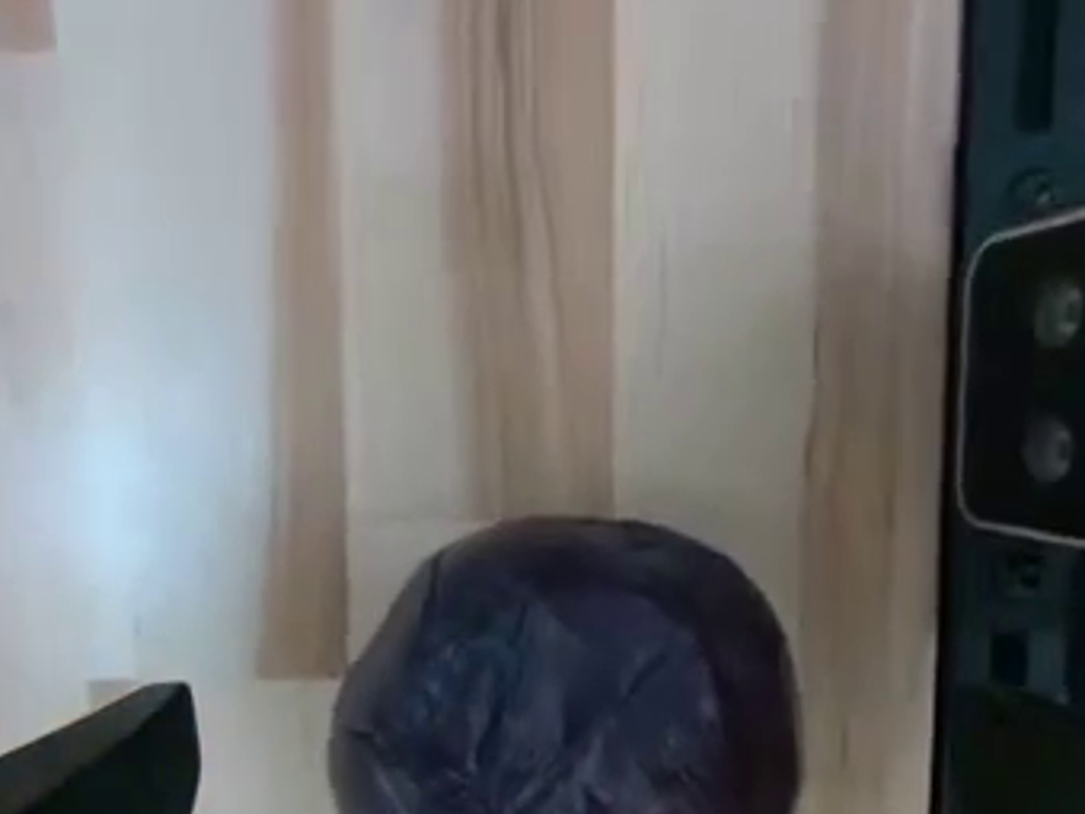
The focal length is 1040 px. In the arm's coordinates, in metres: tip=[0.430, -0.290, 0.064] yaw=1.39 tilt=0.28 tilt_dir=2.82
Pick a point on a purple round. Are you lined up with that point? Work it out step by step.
Purple round: pixel (566, 748)
Spot straight below the gripper: (566, 715)
Offset right in the image ≈ 0.001 m
Offset up in the image ≈ -0.004 m
Image right, in the arm's axes = (cos(yaw), sin(yaw)) = (cos(1.39), sin(1.39)) = (0.180, 0.984)
Image up, in the arm's axes = (-sin(yaw), cos(yaw)) = (-0.984, 0.180)
Move = offset right × image right + offset up × image up = 0.001 × (0.180, 0.984) + (-0.004) × (-0.984, 0.180) = (0.004, 0.000) m
New position = tip + move = (0.430, -0.290) + (0.004, 0.000) = (0.434, -0.290) m
Distance to move = √(0.004² + 0.000²) = 0.004 m
Lined up (within 0.02 m)? 0.004 < 0.02, so yes
